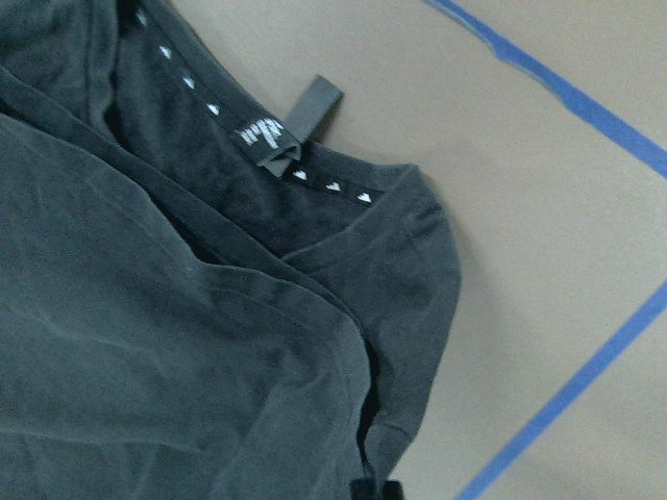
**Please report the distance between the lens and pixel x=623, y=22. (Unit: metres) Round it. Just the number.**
0.22

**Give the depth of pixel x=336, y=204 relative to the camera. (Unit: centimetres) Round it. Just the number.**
27

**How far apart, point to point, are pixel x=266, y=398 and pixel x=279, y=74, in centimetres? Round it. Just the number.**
18

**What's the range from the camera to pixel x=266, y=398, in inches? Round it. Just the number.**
11

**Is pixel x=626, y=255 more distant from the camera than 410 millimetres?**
Nope.

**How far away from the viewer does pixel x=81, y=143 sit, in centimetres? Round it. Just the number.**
28

